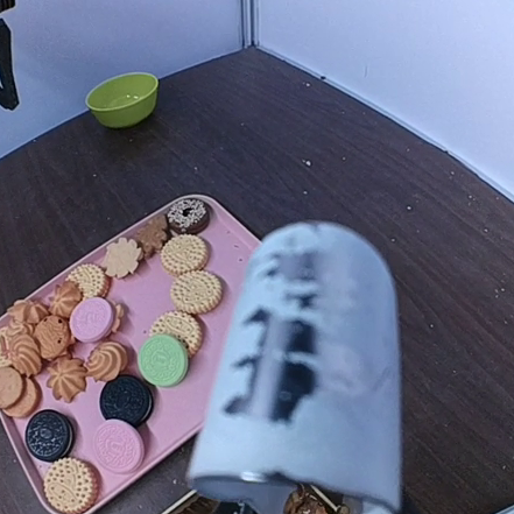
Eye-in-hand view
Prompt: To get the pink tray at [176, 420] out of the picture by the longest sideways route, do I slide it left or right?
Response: Right

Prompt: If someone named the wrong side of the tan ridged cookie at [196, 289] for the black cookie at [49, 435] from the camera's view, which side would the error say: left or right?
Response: Right

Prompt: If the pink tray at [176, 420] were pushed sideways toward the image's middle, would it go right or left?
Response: Right

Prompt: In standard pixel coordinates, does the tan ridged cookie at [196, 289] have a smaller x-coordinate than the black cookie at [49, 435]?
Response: No

